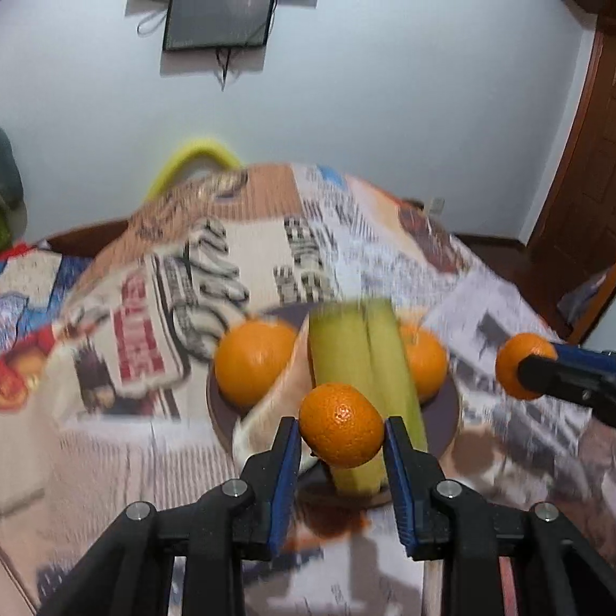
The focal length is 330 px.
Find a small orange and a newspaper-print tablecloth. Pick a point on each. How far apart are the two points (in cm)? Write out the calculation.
Small orange: at (340, 424), depth: about 10.8 cm
Newspaper-print tablecloth: at (130, 373), depth: about 21.6 cm
Difference across the image: about 16.6 cm
Depth difference = 21.6 - 10.8 = 10.8 cm
Distance = sqrt(difference across the image^2 + depth difference^2) = sqrt(16.6^2 + 10.8^2) = 19.8 cm
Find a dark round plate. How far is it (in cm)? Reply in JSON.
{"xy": [444, 421], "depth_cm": 23.3}
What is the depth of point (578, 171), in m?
1.474
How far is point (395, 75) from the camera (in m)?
1.088
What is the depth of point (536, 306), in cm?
161.7
